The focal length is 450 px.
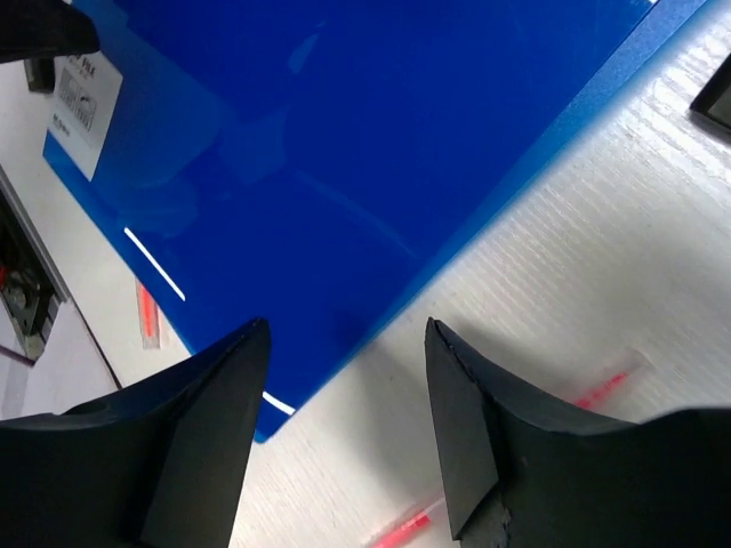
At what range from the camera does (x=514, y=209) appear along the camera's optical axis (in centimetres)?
14.9

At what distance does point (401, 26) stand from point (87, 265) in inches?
11.55

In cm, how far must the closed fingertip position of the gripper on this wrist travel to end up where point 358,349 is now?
4.8

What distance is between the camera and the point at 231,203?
227 millimetres

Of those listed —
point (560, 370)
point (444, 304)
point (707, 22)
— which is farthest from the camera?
point (444, 304)

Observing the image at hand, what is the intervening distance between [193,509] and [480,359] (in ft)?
0.230

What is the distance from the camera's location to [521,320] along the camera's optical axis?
6.01 inches

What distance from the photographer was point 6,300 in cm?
42.0

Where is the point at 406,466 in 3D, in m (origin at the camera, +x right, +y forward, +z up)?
(0.017, 0.189, -0.079)

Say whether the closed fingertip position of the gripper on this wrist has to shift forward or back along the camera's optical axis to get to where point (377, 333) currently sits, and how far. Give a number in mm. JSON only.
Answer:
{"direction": "forward", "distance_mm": 39}

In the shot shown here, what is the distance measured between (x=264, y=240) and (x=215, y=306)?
5.7cm

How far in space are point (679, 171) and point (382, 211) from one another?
0.097 meters

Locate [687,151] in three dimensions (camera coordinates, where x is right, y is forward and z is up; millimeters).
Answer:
(88, 121, 35)

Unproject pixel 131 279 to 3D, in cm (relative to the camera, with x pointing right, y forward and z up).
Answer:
(-15.8, 30.0, 0.1)

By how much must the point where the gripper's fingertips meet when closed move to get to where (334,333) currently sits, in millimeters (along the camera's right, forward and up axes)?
(-8, 52, -7)

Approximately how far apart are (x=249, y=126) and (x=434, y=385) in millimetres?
151

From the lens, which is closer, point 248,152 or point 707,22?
point 707,22

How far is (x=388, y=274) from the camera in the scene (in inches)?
7.08

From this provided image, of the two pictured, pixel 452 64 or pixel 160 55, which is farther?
pixel 160 55

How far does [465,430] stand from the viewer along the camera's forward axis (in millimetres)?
93

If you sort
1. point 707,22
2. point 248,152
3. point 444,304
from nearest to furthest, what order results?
point 707,22, point 444,304, point 248,152

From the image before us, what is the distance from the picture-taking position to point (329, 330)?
202 mm

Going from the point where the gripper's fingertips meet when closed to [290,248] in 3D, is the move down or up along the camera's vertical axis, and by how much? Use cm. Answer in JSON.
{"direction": "up", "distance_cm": 3.2}

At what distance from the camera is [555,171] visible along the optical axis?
0.140 m

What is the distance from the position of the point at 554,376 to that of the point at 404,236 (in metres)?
0.073

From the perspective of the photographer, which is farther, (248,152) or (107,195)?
(107,195)

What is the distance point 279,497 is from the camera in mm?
239
